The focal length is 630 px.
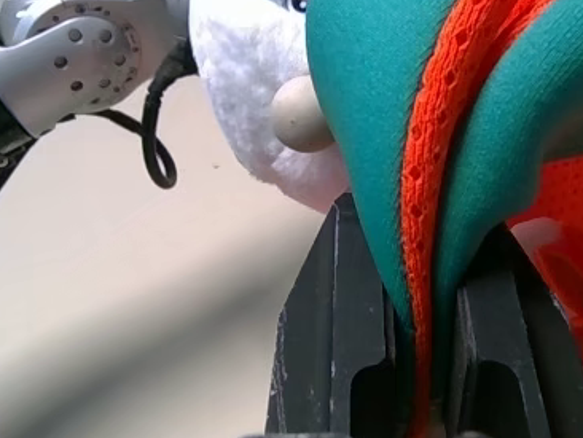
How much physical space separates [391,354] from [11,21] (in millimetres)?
258

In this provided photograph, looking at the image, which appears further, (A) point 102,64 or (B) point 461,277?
(A) point 102,64

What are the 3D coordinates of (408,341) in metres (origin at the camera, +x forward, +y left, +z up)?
(0.089, -0.017, -0.017)

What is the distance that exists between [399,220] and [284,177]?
6.2 cm

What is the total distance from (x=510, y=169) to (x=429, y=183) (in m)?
0.011

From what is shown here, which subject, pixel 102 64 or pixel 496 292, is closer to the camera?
pixel 496 292

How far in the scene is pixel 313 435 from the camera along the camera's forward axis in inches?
2.58

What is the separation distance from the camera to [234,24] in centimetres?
13.6

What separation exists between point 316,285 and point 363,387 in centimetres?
1.8

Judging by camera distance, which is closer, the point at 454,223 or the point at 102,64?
the point at 454,223

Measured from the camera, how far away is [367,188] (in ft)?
0.286

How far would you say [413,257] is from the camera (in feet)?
0.278

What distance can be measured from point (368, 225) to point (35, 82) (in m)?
0.235

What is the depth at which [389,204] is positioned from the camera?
0.277 feet

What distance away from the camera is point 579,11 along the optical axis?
0.067 meters

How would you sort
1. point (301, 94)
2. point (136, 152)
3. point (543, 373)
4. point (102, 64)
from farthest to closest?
point (136, 152) → point (102, 64) → point (301, 94) → point (543, 373)

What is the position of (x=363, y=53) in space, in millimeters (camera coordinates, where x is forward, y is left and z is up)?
(83, -10, 23)

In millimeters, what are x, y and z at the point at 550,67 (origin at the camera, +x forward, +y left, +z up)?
(70, -31, 18)

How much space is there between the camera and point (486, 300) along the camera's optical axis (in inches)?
3.35

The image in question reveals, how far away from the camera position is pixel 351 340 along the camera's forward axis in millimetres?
81

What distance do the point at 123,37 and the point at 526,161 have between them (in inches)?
9.63

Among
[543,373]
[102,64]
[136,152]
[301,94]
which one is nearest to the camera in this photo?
[543,373]

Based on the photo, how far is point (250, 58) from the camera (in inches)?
5.31
